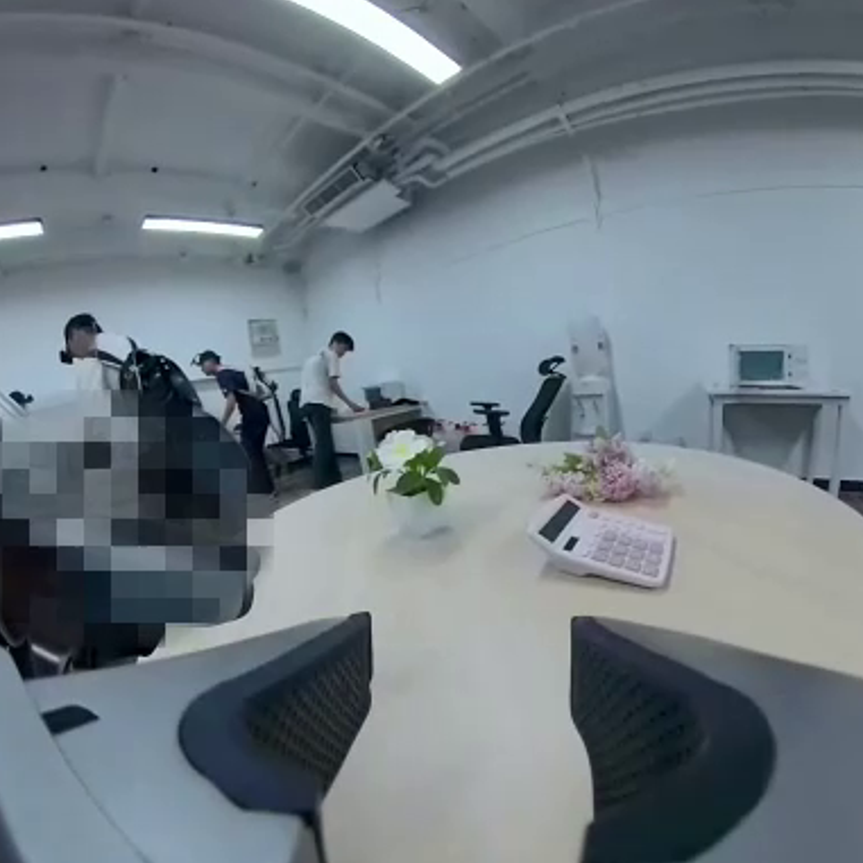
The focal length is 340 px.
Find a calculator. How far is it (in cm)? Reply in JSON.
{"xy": [605, 540], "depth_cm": 37.3}
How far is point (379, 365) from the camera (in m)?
4.354
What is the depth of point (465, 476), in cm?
77.7
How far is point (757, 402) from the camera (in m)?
1.732
